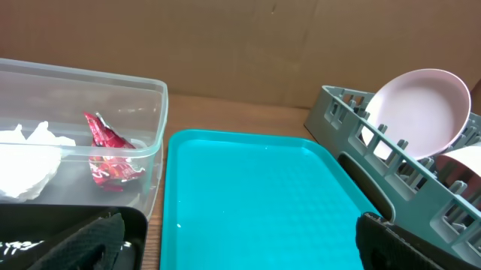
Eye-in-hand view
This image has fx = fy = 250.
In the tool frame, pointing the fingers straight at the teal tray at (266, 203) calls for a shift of 3.5 cm right and 16.3 cm down.
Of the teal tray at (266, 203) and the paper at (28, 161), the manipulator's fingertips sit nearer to the paper.
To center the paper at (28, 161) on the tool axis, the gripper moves 18.3 cm left and 4.0 cm down.
